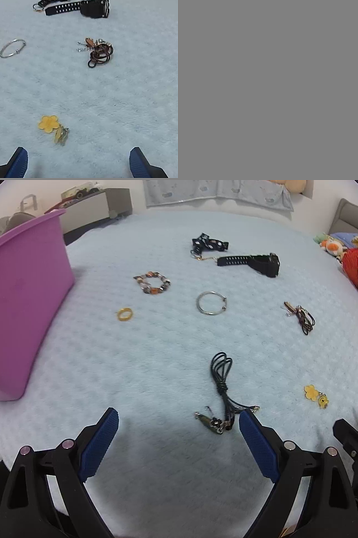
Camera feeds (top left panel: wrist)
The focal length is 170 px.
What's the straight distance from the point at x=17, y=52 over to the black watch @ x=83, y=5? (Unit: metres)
0.163 m.
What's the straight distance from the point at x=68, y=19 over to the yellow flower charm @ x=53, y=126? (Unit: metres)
0.243 m.
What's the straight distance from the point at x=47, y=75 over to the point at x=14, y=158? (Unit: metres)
0.138 m.
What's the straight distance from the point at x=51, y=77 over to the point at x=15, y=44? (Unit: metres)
0.124 m.
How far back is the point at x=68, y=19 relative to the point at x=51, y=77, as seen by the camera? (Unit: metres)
0.115 m.
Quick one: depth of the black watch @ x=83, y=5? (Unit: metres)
0.319 m.
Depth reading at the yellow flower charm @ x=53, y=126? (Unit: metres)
0.163 m.
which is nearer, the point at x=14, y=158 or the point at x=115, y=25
The point at x=14, y=158.
